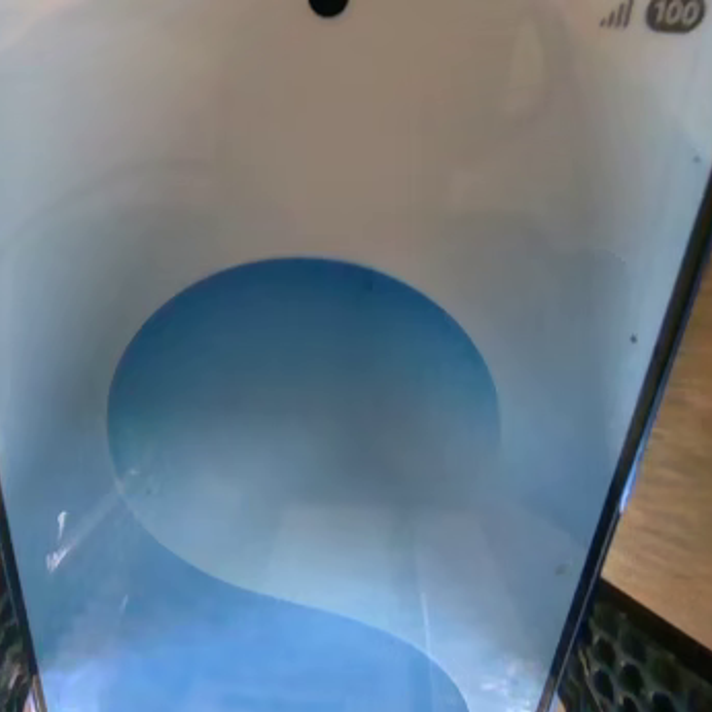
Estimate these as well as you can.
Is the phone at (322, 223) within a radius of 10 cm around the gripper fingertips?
yes
